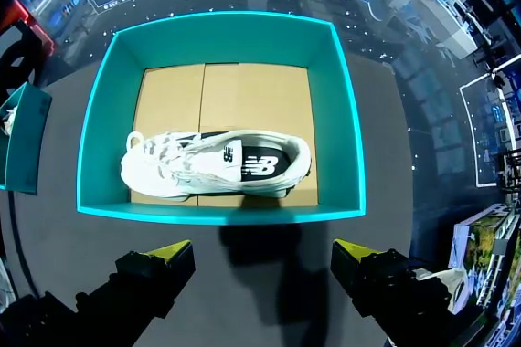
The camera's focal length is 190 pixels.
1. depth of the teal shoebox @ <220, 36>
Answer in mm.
264 mm
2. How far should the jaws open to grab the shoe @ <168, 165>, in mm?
76 mm
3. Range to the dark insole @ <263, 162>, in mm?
288 mm
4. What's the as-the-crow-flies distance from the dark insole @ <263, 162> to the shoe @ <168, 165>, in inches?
5.4 in
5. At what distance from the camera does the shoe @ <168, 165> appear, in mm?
230 mm
